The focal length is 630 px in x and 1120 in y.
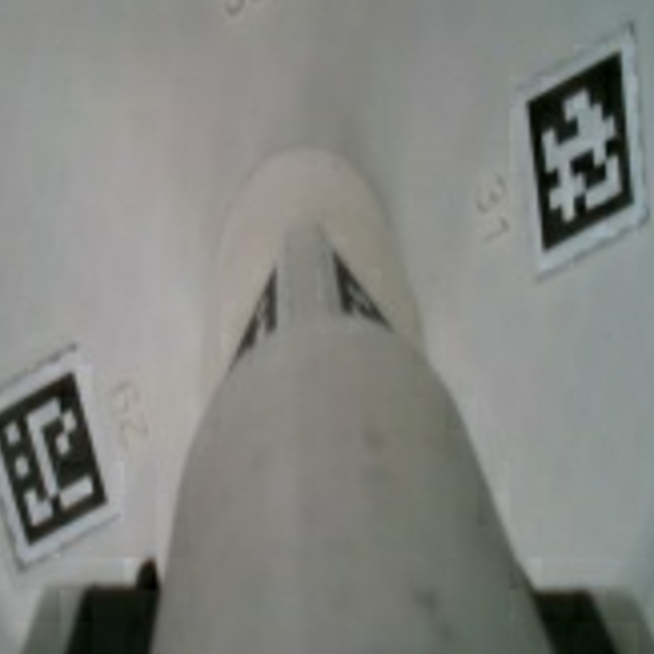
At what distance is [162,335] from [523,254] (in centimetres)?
8.2

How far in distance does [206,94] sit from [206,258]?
0.020 m

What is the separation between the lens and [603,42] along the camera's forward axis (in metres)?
0.138

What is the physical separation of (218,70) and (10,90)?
4.3 centimetres

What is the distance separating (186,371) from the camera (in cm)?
14.2

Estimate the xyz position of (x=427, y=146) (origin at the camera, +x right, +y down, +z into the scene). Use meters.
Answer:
(0.022, -0.022, 0.138)

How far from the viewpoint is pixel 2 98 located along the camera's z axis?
127mm

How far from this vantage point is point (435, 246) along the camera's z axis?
0.468 ft

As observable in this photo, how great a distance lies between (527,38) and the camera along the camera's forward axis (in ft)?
0.446

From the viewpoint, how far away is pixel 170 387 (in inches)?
5.61

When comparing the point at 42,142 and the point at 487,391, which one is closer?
the point at 42,142

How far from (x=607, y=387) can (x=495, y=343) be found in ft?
0.091

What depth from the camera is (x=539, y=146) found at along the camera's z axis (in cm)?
14.1

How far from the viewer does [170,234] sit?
136 millimetres

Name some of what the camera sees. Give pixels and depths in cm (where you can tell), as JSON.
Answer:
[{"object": "disc", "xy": [78, 134], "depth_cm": 13.0}, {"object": "post", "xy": [339, 455]}]

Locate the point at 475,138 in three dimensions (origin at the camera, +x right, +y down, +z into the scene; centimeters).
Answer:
(3.2, -2.3, 13.9)

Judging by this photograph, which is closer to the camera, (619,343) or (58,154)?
(58,154)
